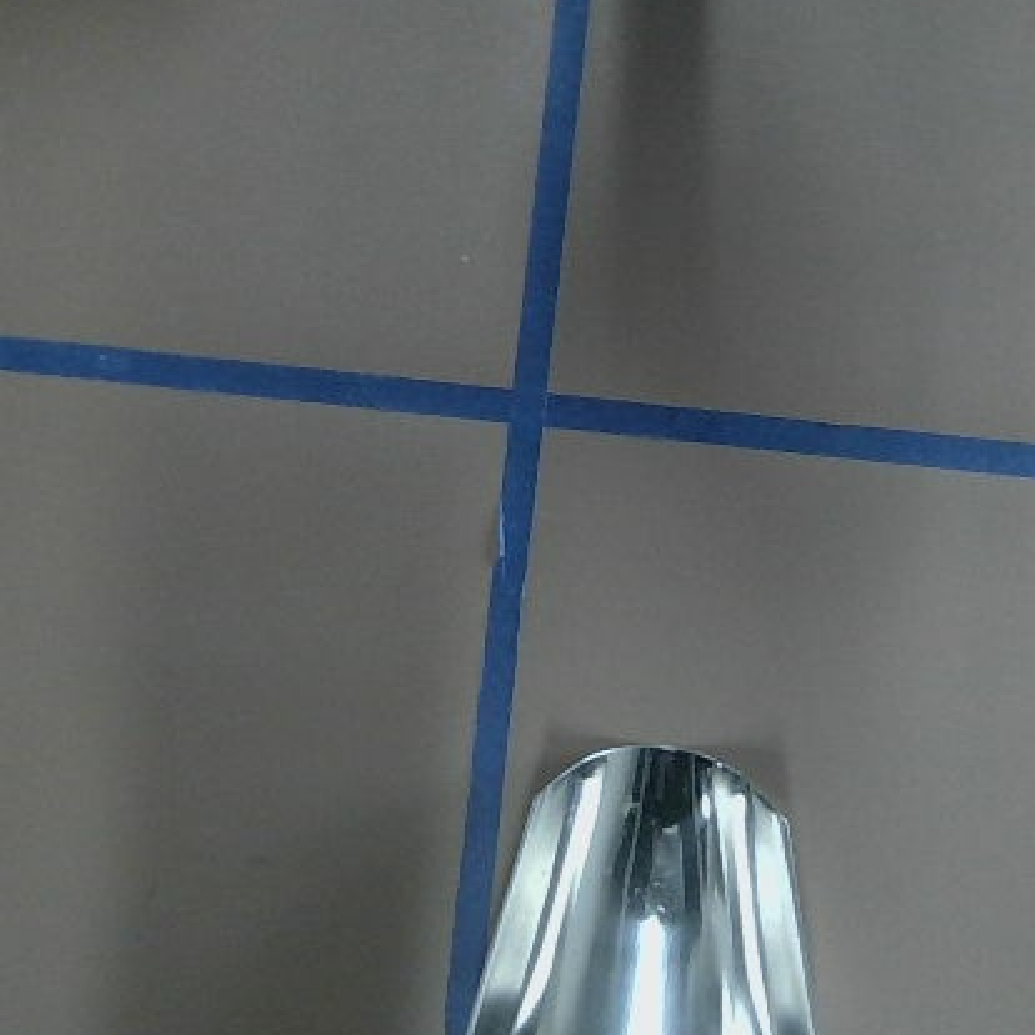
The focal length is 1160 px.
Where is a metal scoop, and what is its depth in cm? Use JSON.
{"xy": [641, 991], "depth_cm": 31.8}
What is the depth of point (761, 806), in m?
0.330
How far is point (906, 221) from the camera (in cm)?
34.2
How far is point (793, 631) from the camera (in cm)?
34.0
